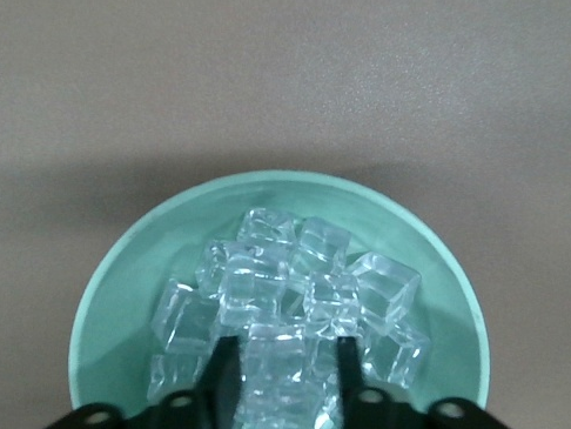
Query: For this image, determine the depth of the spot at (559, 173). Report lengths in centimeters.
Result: approximately 18.4 cm
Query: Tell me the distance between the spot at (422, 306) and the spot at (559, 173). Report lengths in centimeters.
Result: approximately 8.6 cm
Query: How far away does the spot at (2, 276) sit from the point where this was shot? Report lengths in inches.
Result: approximately 8.0 in
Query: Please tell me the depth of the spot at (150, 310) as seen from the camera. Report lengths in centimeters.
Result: approximately 17.7 cm
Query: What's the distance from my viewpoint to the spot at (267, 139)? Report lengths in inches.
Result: approximately 7.4 in
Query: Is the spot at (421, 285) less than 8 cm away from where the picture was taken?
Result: nope
